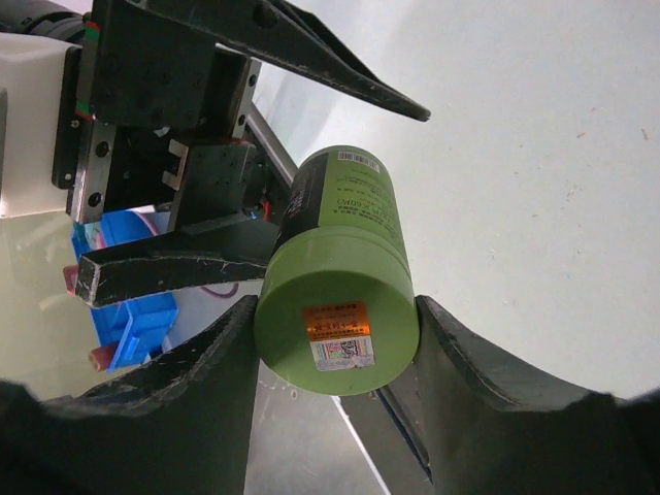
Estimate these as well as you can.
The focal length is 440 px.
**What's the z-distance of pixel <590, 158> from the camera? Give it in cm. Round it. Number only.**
29

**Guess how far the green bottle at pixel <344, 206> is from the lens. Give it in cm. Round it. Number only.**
15

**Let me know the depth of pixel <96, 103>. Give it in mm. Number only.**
151

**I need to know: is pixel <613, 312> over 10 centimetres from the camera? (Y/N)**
Y

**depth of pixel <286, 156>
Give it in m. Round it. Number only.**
0.54

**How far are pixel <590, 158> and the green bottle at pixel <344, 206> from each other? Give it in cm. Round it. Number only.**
23

